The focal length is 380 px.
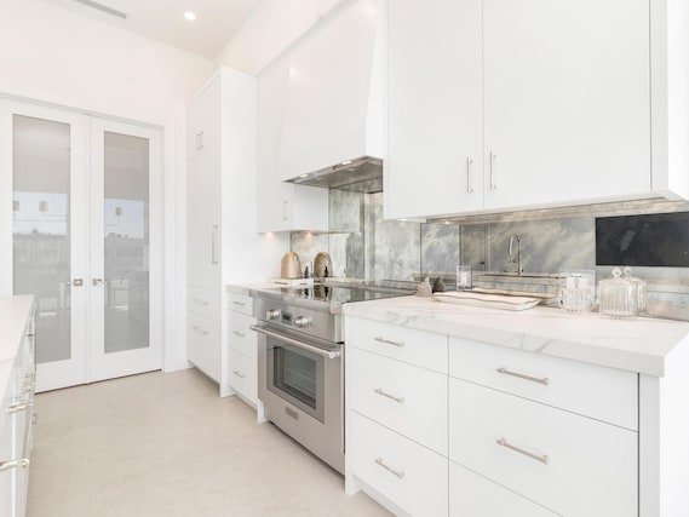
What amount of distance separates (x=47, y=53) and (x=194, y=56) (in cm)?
124

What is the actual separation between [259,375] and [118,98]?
279 centimetres

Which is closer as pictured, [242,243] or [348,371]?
[348,371]

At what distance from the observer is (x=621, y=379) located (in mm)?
960

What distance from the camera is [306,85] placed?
2429mm

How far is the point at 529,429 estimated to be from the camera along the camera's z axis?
44.9 inches

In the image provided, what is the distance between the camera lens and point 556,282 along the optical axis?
171 centimetres

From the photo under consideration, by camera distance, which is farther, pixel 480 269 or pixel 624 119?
pixel 480 269

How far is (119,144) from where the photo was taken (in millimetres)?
3496

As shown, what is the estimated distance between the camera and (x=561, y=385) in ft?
3.51

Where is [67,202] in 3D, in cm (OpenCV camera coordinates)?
(-237, -48, 324)

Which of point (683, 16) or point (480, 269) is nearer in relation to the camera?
point (683, 16)

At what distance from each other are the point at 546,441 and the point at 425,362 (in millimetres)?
456

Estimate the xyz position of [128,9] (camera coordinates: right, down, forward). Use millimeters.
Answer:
(-1786, -2065, 3146)

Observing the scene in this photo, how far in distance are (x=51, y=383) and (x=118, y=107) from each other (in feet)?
8.02

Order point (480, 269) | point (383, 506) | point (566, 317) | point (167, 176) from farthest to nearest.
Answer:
point (167, 176)
point (480, 269)
point (383, 506)
point (566, 317)

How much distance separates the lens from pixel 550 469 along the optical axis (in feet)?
3.59

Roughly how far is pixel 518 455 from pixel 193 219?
126 inches

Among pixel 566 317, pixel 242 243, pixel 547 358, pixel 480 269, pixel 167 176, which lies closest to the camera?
pixel 547 358

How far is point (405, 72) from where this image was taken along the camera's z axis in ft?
6.09

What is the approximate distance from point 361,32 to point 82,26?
9.02ft

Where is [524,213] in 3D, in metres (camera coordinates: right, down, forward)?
(0.83, -0.21, 1.78)

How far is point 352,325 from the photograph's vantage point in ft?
5.84
